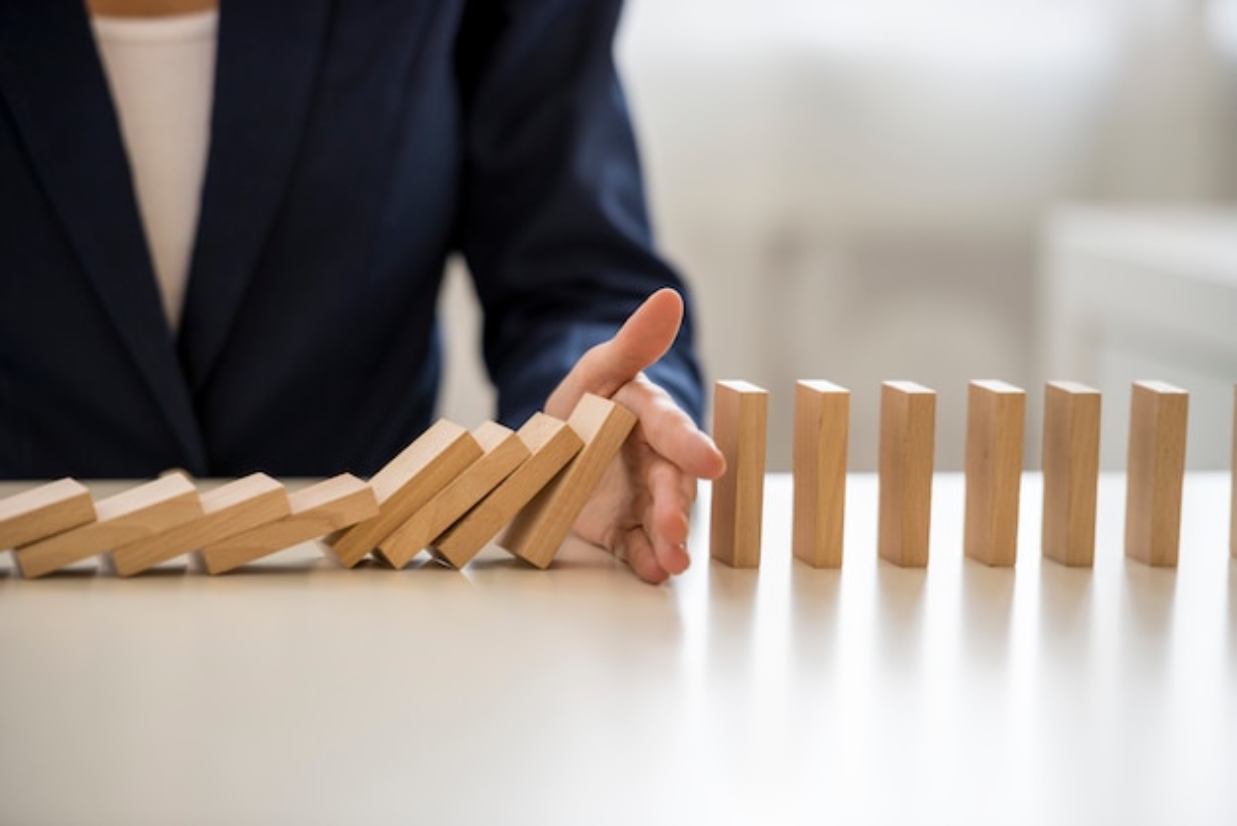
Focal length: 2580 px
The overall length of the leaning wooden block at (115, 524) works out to 7.7 cm.
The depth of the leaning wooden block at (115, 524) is 102.4 cm.
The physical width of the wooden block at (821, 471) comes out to 2.1 cm.
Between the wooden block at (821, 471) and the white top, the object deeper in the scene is the white top.
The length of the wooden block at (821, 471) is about 7.6 cm.
